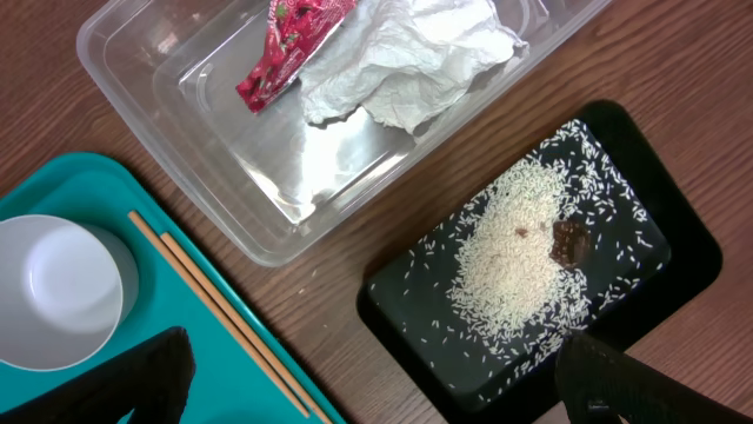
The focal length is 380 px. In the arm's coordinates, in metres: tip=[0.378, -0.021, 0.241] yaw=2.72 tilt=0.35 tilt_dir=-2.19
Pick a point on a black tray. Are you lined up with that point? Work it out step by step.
Black tray: pixel (671, 287)
Going straight down, the gripper lands at: (355, 225)
Offset right in the picture ≈ 0.288 m
Offset up in the picture ≈ -0.056 m
Picture right, in the arm's axes = (cos(yaw), sin(yaw)) = (cos(2.72), sin(2.72)) = (-0.912, 0.409)
Picture up, in the arm's axes = (-sin(yaw), cos(yaw)) = (-0.409, -0.912)
Move = offset right × picture right + offset up × picture up = 0.288 × (-0.912, 0.409) + (-0.056) × (-0.409, -0.912) = (-0.240, 0.169) m
Goal = tip + move = (0.378, -0.021) + (-0.240, 0.169) = (0.138, 0.148) m
Length of the move = √((-0.240)² + 0.169²) = 0.294 m
Lined up (within 0.02 m)? 0.294 ≥ 0.02, so no
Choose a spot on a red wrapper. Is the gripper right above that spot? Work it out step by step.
Red wrapper: pixel (304, 19)
Going straight down, the gripper lands at: (355, 225)
Offset right in the picture ≈ -0.039 m
Offset up in the picture ≈ 0.161 m
Picture right, in the arm's axes = (cos(yaw), sin(yaw)) = (cos(2.72), sin(2.72)) = (-0.912, 0.409)
Picture up, in the arm's axes = (-sin(yaw), cos(yaw)) = (-0.409, -0.912)
Move = offset right × picture right + offset up × picture up = -0.039 × (-0.912, 0.409) + 0.161 × (-0.409, -0.912) = (-0.030, -0.163) m
Goal = tip + move = (0.378, -0.021) + (-0.030, -0.163) = (0.348, -0.184) m
Length of the move = √((-0.030)² + (-0.163)²) = 0.166 m
Lined up (within 0.02 m)? 0.166 ≥ 0.02, so no
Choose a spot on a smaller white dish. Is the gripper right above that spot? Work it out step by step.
Smaller white dish: pixel (68, 275)
Going straight down, the gripper lands at: (355, 225)
Offset right in the picture ≈ -0.246 m
Offset up in the picture ≈ -0.041 m
Picture right, in the arm's axes = (cos(yaw), sin(yaw)) = (cos(2.72), sin(2.72)) = (-0.912, 0.409)
Picture up, in the arm's axes = (-sin(yaw), cos(yaw)) = (-0.409, -0.912)
Move = offset right × picture right + offset up × picture up = -0.246 × (-0.912, 0.409) + (-0.041) × (-0.409, -0.912) = (0.241, -0.063) m
Goal = tip + move = (0.378, -0.021) + (0.241, -0.063) = (0.619, -0.084) m
Length of the move = √(0.241² + (-0.063)²) = 0.249 m
Lined up (within 0.02 m)? 0.249 ≥ 0.02, so no
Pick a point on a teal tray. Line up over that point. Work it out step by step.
Teal tray: pixel (82, 189)
Going straight down, the gripper lands at: (355, 225)
Offset right in the picture ≈ -0.234 m
Offset up in the picture ≈ 0.032 m
Picture right, in the arm's axes = (cos(yaw), sin(yaw)) = (cos(2.72), sin(2.72)) = (-0.912, 0.409)
Picture up, in the arm's axes = (-sin(yaw), cos(yaw)) = (-0.409, -0.912)
Move = offset right × picture right + offset up × picture up = -0.234 × (-0.912, 0.409) + 0.032 × (-0.409, -0.912) = (0.200, -0.125) m
Goal = tip + move = (0.378, -0.021) + (0.200, -0.125) = (0.578, -0.146) m
Length of the move = √(0.200² + (-0.125)²) = 0.236 m
Lined up already (within 0.02 m)? 0.236 ≥ 0.02, so no
